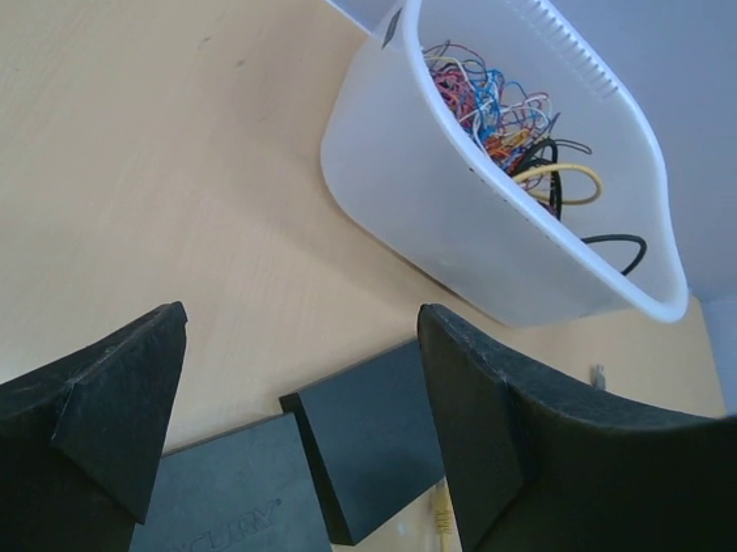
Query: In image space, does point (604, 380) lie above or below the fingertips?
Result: Point (604, 380) appears below the fingertips in the image.
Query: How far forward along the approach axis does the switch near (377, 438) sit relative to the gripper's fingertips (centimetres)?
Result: Close to 4.0 cm.
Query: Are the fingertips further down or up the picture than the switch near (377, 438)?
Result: In the picture, the fingertips appear further up.
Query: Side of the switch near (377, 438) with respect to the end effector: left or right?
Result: I'm going with right.
